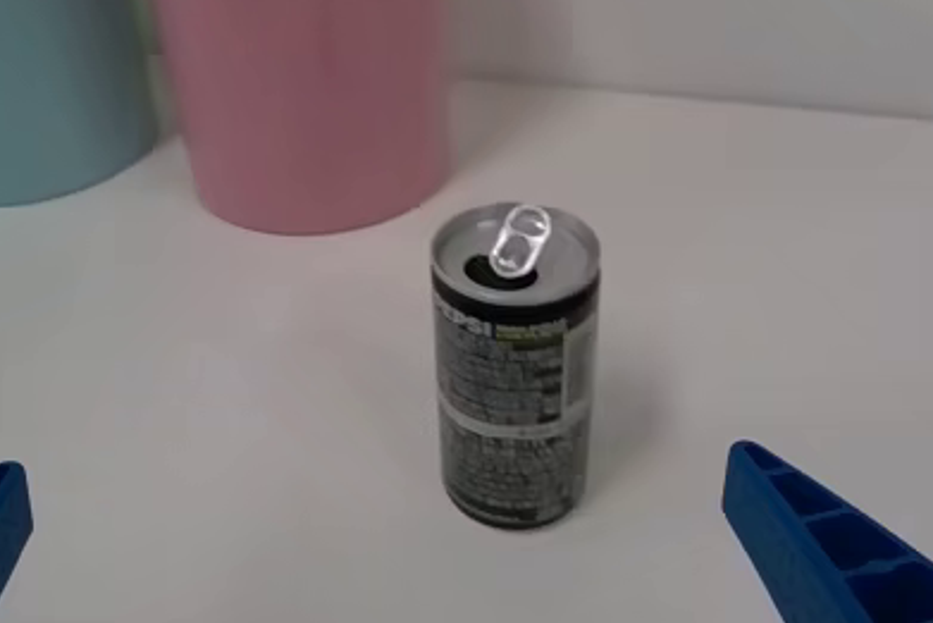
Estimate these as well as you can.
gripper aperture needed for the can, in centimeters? ~4.8 cm
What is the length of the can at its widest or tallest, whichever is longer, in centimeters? ~11.0 cm
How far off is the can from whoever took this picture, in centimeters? ~27.0 cm
